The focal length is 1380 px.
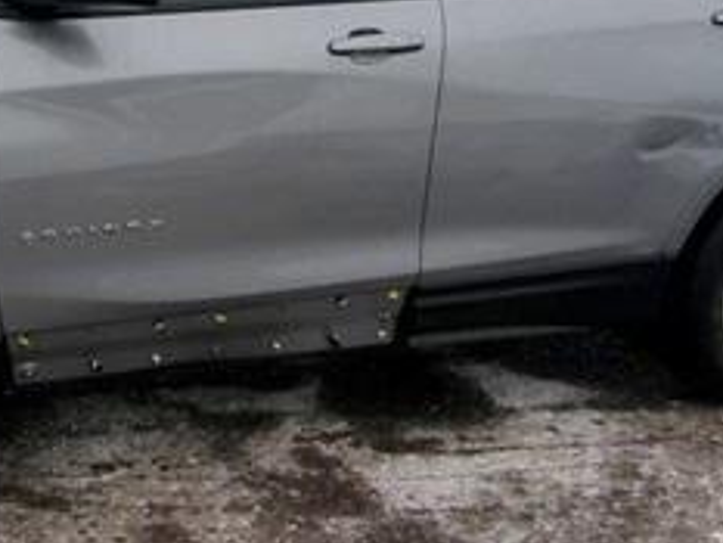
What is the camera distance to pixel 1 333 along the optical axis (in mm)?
3116

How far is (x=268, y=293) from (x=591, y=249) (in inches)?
38.1

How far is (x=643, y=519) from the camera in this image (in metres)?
3.61

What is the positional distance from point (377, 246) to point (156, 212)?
2.02 ft

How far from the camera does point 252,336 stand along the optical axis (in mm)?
3415

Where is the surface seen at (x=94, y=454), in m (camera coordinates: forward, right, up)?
(3.62, -0.70, -0.48)

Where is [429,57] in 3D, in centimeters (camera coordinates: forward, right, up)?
(338, 16, 52)

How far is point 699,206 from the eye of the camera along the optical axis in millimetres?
3977

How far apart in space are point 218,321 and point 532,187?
902mm

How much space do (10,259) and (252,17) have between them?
2.62 ft

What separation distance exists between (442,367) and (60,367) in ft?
5.06

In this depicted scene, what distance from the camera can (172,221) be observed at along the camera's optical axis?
3.17 m

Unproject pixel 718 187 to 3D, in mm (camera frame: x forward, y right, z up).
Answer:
(3978, 967, 237)

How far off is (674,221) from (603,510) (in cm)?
84

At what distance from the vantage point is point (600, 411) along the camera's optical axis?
4265mm

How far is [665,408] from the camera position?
4.33 meters

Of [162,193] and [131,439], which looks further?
[131,439]

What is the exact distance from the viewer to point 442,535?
134 inches

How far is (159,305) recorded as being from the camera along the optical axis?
3.24 metres

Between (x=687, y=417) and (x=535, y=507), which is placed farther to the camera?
(x=687, y=417)
